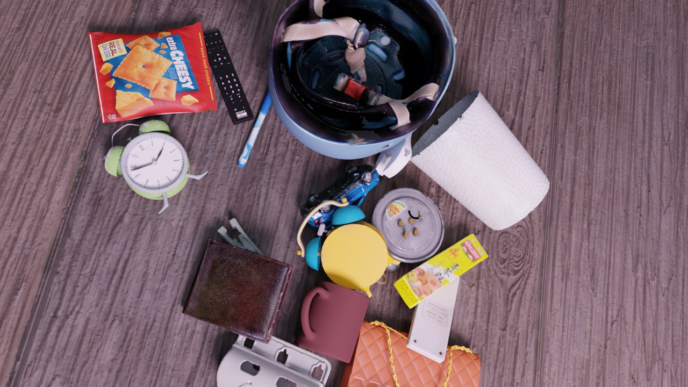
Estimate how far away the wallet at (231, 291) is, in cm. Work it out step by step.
Edges: (194, 276), (281, 307)
Actual size: about 11.2 cm
Apparent size = sqrt((281 - 194)^2 + (307 - 276)^2) = 92 px
Focal length: about 490 px
Depth = focal length * actual size / apparent size = 490 * 11.2 / 92 = 59.7 cm
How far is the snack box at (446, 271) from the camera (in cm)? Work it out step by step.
Edges: (400, 296), (480, 243)
Actual size: about 13.1 cm
Apparent size = sqrt((480 - 400)^2 + (296 - 243)^2) = 96 px
Depth = focal length * actual size / apparent size = 490 * 13.1 / 96 = 66.9 cm
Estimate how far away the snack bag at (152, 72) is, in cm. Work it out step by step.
Edges: (95, 81), (210, 68)
Actual size: about 15.5 cm
Apparent size = sqrt((210 - 95)^2 + (81 - 68)^2) = 116 px
Depth = focal length * actual size / apparent size = 490 * 15.5 / 116 = 65.5 cm
